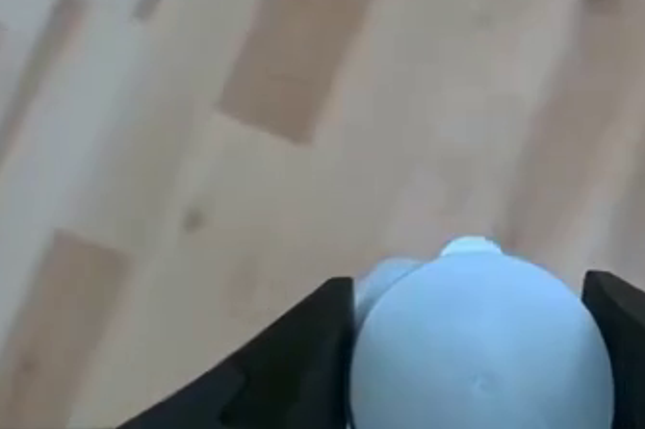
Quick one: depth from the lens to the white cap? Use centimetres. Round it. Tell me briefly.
9 cm.

